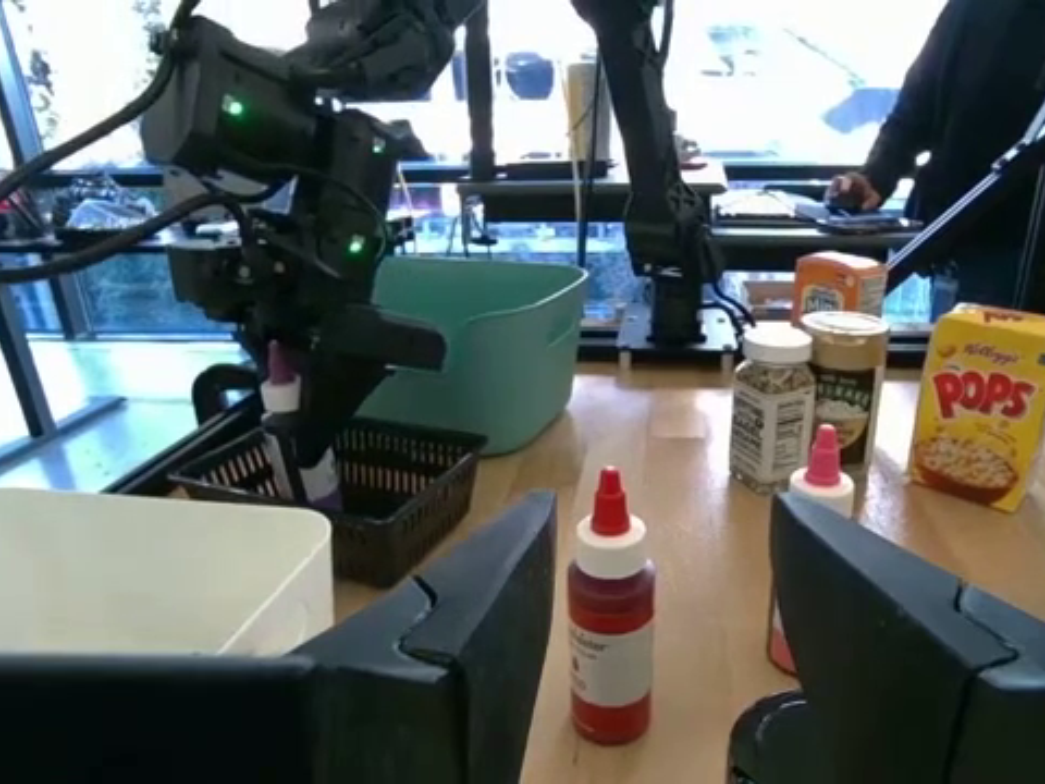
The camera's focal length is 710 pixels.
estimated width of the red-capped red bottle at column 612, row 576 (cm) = 3.2
